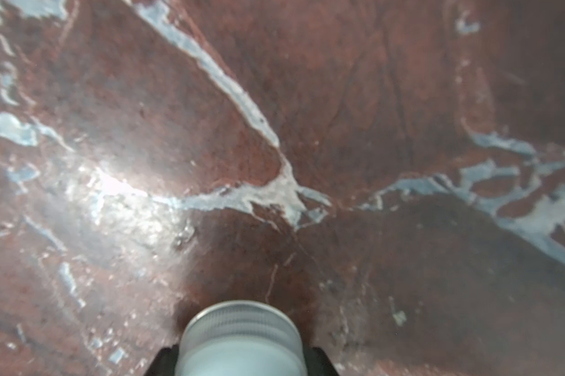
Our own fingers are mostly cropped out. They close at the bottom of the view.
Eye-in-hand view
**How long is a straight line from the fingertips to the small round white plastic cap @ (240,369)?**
Right now, the small round white plastic cap @ (240,369) is 1.6 centimeters from the gripper tips.

